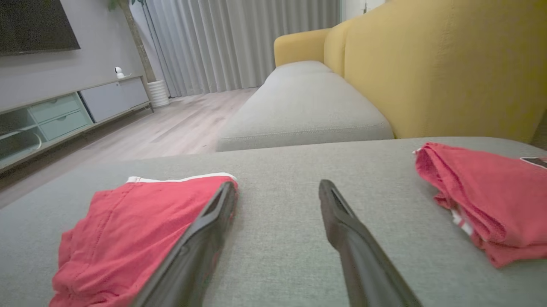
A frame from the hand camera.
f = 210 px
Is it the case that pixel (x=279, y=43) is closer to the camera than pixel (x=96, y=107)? No.
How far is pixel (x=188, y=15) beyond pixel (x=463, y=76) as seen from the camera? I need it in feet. 9.1 ft behind.
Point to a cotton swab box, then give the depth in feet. I'd need a view that shows the cotton swab box, and this one doesn't.
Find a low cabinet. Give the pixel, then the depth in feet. (x=64, y=112), 5.9 ft
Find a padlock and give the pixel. The camera can't see the padlock from here.
